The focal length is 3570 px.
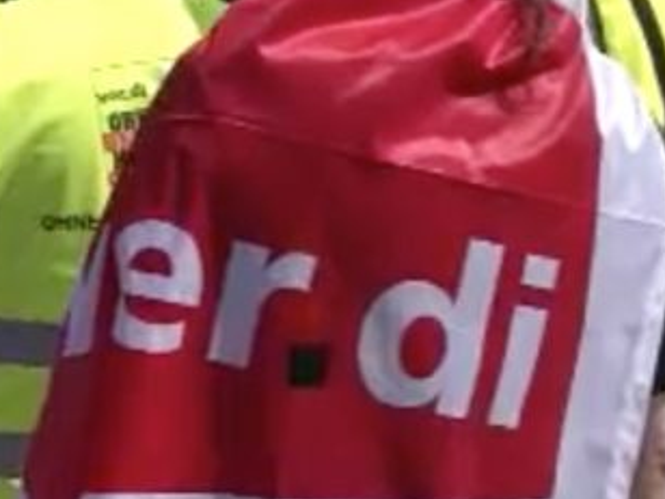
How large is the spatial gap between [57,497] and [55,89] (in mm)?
1365

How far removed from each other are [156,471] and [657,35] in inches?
83.5

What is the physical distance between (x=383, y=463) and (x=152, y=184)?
31 centimetres

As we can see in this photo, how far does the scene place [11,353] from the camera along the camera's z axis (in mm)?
4460

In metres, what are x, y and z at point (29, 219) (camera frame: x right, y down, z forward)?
(-0.37, -0.04, 4.36)

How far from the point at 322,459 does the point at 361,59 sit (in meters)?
0.34

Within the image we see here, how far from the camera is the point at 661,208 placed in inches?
126

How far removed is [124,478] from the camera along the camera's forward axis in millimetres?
3006

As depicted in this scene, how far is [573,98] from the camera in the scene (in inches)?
124

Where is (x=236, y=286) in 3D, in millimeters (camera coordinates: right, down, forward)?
(-81, 31, 3007)

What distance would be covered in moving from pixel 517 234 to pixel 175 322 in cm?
31

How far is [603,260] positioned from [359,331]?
0.25 metres

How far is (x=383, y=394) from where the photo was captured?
3.03 metres

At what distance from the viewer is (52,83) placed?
4.36m

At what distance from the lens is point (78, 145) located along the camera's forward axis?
441 centimetres

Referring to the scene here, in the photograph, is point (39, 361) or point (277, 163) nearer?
point (277, 163)

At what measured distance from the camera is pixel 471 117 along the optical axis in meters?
3.06

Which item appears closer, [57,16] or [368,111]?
[368,111]

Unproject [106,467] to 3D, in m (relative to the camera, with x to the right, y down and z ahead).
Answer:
(-0.19, 0.18, 3.01)

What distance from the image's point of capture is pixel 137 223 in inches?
119
